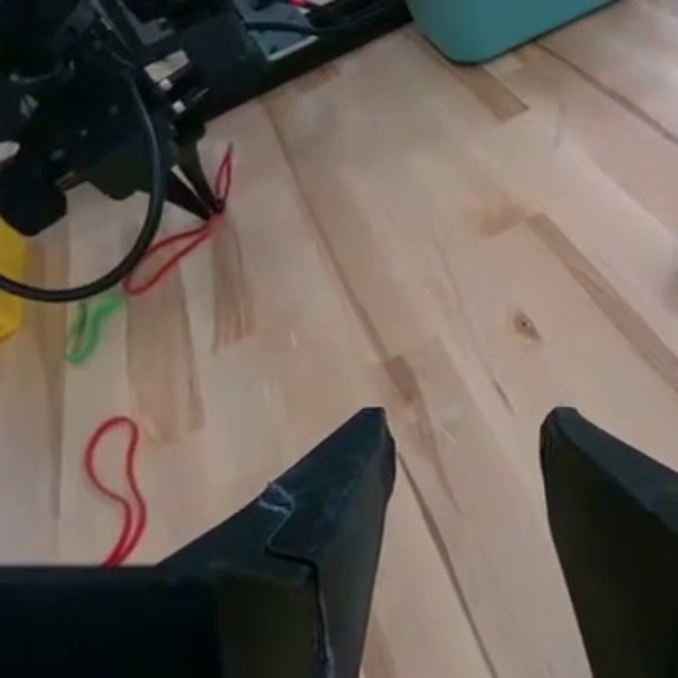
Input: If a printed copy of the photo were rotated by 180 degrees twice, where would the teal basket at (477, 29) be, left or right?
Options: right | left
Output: right
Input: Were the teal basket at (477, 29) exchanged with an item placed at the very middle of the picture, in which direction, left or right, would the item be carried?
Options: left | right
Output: right
